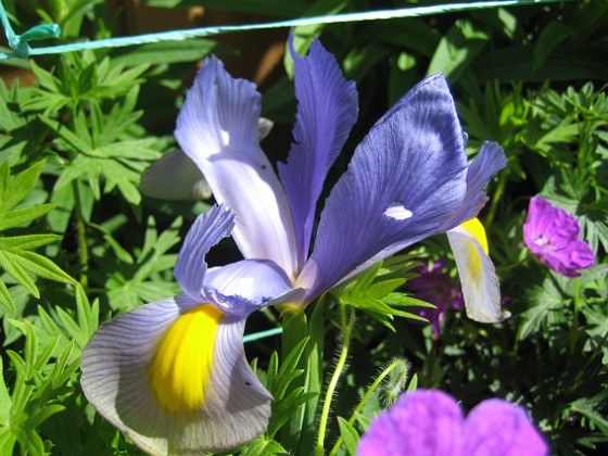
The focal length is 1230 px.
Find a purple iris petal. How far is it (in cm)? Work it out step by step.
Pixel: (315, 135)
Endpoints: (300, 265), (328, 52)
Size in the image = sqrt((328 - 300)**2 + (265 - 52)**2) = 215 px
Actual size ~ 5.5 cm
Distance from the camera = focal length * actual size / size in the image = 1230 * 5.5 / 215 = 31.5 cm
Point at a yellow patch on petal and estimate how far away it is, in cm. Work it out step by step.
Pixel: (186, 359)
Endpoints: (171, 410), (204, 304)
Size in the image = sqrt((204 - 171)**2 + (410 - 304)**2) = 111 px
Actual size ~ 2.5 cm
Distance from the camera = focal length * actual size / size in the image = 1230 * 2.5 / 111 = 27.7 cm
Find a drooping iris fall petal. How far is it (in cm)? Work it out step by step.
Pixel: (477, 273)
Endpoints: (464, 223), (490, 321)
Size in the image = sqrt((490 - 464)**2 + (321 - 223)**2) = 101 px
Actual size ~ 2.7 cm
Distance from the camera = focal length * actual size / size in the image = 1230 * 2.7 / 101 = 32.9 cm
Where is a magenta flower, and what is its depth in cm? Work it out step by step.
Pixel: (556, 239)
Endpoints: (530, 200), (580, 274)
Size in the image = sqrt((580 - 530)**2 + (274 - 200)**2) = 89 px
Actual size ~ 2.7 cm
Distance from the camera = focal length * actual size / size in the image = 1230 * 2.7 / 89 = 37.3 cm
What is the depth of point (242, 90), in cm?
33.6
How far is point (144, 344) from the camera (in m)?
0.284
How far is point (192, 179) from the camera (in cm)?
35.9
